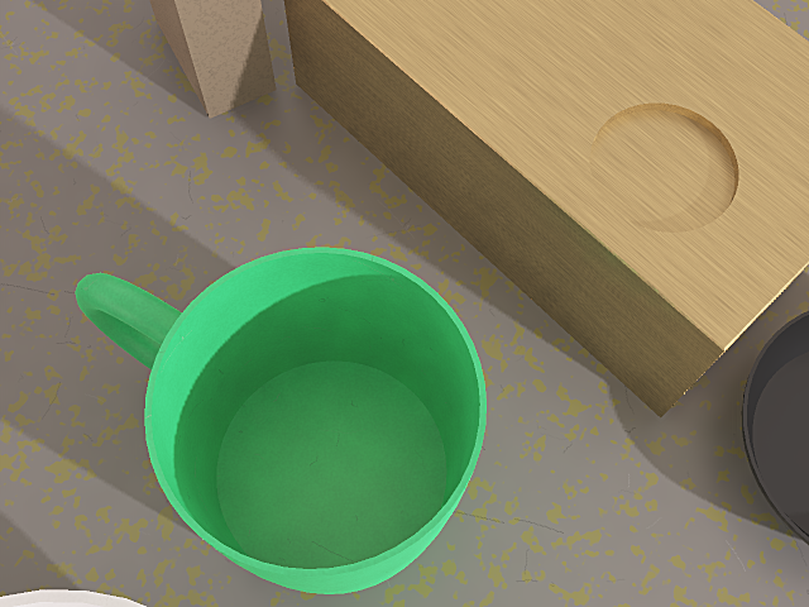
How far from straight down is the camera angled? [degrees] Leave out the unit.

23

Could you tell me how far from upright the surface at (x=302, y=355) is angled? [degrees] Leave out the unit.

5

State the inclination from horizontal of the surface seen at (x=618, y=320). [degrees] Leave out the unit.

90

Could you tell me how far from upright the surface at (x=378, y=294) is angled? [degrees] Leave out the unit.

2

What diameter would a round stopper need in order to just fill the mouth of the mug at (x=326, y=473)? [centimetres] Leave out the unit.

8

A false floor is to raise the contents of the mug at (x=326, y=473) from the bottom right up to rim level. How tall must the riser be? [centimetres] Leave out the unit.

7

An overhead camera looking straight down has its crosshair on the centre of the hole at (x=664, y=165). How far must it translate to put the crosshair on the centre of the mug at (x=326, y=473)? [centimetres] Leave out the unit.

12

